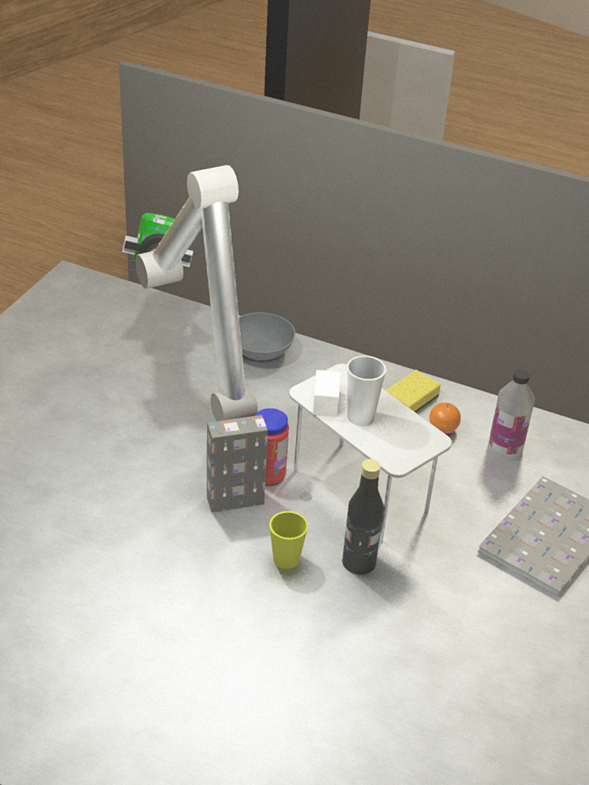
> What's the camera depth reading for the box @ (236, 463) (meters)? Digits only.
2.09
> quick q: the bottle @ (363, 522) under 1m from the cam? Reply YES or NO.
NO.
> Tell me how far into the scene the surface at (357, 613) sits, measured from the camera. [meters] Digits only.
1.99
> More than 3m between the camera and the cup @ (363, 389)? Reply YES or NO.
NO.
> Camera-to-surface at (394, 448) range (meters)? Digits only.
2.03
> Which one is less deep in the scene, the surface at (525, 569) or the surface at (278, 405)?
surface at (525, 569)
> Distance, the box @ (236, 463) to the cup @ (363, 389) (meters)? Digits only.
0.27
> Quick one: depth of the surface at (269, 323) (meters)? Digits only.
2.56
